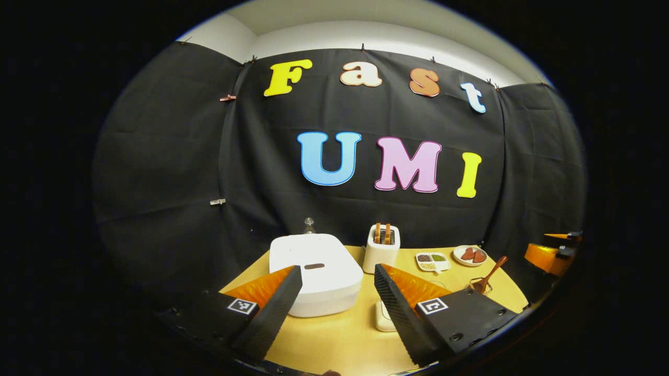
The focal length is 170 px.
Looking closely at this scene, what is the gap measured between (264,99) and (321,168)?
62.3 centimetres

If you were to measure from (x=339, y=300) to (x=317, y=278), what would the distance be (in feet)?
0.285

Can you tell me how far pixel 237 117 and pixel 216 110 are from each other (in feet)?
0.514

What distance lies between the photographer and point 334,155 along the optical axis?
82.7cm

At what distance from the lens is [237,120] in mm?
813

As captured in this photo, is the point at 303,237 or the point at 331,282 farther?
the point at 303,237

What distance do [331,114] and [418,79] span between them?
0.602 meters

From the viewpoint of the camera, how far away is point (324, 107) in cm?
78.5

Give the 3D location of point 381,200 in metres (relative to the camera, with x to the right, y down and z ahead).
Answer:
(0.233, 0.053, 0.826)

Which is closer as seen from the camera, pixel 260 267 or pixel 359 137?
pixel 260 267

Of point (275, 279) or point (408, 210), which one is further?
point (408, 210)

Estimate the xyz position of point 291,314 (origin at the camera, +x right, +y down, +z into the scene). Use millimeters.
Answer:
(-111, 353, 297)

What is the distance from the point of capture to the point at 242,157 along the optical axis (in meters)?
0.862

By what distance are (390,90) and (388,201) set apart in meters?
0.696

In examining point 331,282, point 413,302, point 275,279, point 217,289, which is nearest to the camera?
point 413,302

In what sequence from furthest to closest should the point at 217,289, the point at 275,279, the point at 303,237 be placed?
1. the point at 217,289
2. the point at 303,237
3. the point at 275,279

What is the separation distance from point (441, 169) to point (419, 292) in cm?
87.3

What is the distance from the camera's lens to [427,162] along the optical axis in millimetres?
763

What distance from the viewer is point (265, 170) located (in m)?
0.846

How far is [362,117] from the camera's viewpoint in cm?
77.5

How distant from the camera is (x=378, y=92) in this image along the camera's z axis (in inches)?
28.89

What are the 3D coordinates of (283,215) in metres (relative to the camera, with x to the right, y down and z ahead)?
(-0.290, 0.152, 0.881)

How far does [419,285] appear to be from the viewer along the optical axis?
0.290ft
